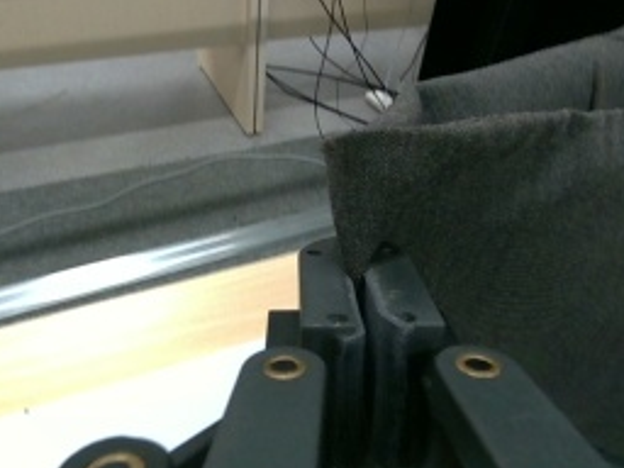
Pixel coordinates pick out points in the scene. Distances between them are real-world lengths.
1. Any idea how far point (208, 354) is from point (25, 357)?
approx 0.15 metres
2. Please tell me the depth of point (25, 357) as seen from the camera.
Its depth is about 0.42 metres.
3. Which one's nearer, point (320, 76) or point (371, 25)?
The closer one is point (371, 25).
